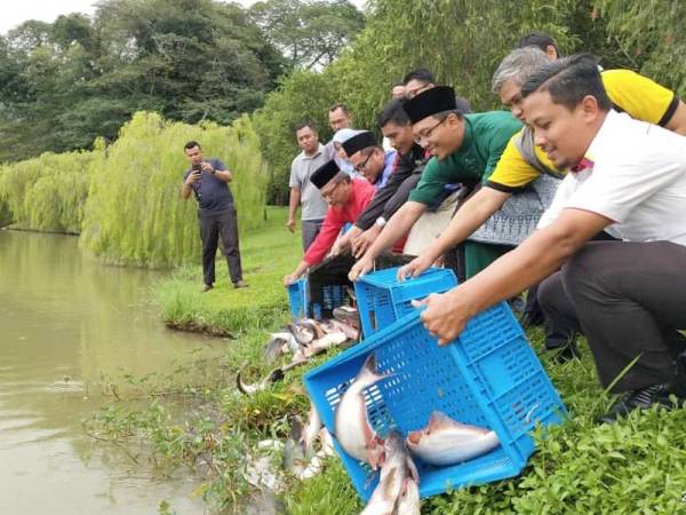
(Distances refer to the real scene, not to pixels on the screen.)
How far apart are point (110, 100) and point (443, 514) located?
43779 millimetres

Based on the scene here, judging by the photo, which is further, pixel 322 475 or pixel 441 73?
pixel 441 73

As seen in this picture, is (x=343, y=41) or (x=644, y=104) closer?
(x=644, y=104)

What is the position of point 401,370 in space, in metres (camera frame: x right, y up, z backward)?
(0.21, -0.40, -2.87)

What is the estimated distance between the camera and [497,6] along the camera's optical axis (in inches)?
514

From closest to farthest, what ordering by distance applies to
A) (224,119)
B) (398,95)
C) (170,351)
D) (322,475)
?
1. (322,475)
2. (398,95)
3. (170,351)
4. (224,119)

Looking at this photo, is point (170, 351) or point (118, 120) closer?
point (170, 351)

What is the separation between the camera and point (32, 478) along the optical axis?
420 cm

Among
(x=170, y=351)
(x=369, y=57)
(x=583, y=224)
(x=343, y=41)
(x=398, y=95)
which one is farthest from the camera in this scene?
(x=343, y=41)

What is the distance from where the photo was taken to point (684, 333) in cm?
289

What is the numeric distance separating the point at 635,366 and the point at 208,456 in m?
2.48

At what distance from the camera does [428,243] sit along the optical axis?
15.9 ft

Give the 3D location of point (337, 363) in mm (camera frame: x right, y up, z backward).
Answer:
(-18, -374, -2846)

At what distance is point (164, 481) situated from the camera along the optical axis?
411 centimetres

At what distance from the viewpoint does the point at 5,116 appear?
4747 cm

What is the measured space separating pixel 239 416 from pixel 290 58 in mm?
47104

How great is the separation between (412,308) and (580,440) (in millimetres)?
915

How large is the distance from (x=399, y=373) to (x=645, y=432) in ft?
2.77

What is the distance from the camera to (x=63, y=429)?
16.7 feet

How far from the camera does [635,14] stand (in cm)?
870

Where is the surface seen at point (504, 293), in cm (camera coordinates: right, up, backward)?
(51, -11, -255)

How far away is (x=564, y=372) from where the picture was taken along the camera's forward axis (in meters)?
3.43

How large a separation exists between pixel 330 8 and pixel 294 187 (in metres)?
46.2
